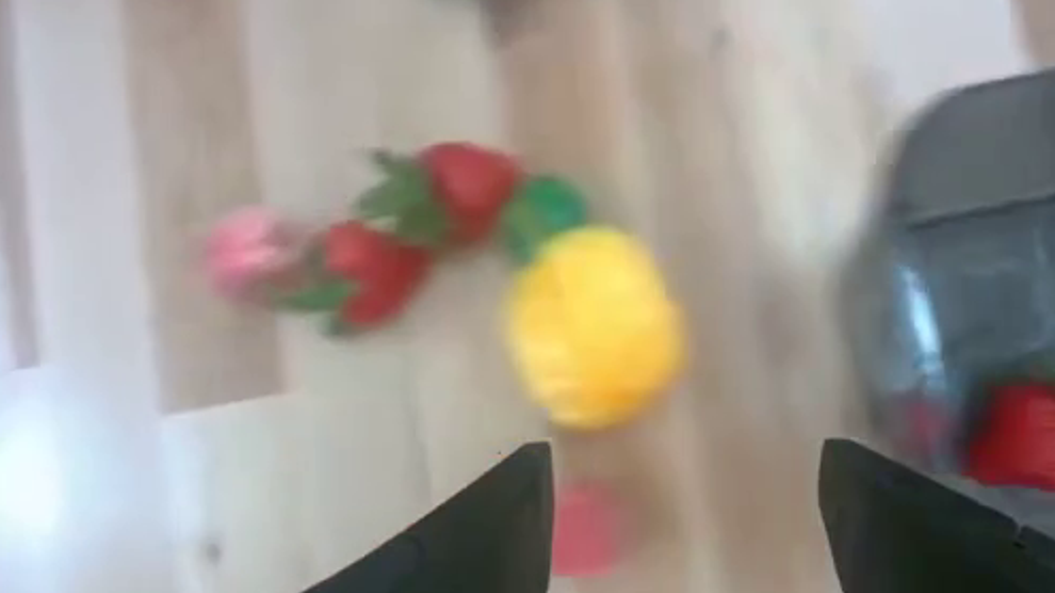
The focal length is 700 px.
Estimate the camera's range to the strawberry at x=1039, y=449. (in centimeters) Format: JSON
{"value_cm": 15.3}
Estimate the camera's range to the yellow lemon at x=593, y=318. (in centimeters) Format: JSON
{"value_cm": 18.5}
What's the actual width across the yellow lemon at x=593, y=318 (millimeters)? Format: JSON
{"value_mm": 46}
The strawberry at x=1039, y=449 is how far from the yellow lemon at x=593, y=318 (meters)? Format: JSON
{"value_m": 0.109}
